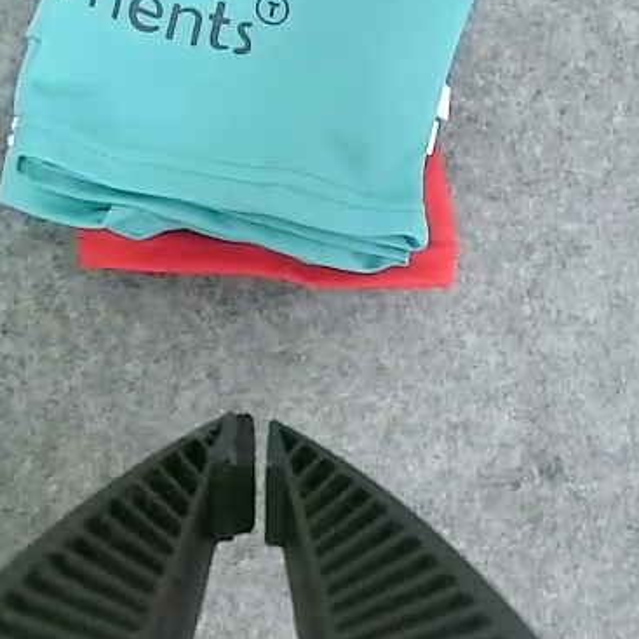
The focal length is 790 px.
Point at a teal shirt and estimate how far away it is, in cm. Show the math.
Pixel: (260, 49)
Endpoints: (23, 62), (449, 91)
Size in the image = √((449 - 23)² + (91 - 62)²) = 427 px
Actual size ≈ 14.8 cm
Depth = focal length · actual size / size in the image = 790 · 14.8 / 427 = 27.4 cm
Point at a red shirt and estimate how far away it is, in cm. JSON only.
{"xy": [173, 253], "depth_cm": 27.3}
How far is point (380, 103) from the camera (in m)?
0.28
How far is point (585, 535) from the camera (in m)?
0.36
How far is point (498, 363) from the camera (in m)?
0.35
